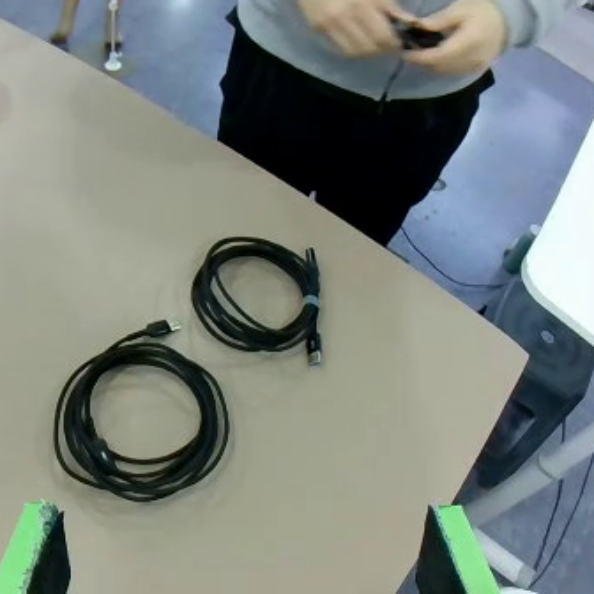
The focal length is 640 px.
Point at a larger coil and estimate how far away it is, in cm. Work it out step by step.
Pixel: (75, 423)
Opposite edges: (66, 471), (211, 377)
Apparent size = √((211 - 66)² + (471 - 377)²) = 173 px
True size ≈ 15.7 cm
Distance from the camera = focal length · true size / apparent size = 640 · 15.7 / 173 = 58.1 cm
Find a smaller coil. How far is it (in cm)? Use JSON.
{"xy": [308, 310], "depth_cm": 63.4}
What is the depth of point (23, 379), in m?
0.58
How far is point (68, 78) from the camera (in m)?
0.80
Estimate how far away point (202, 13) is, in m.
2.44
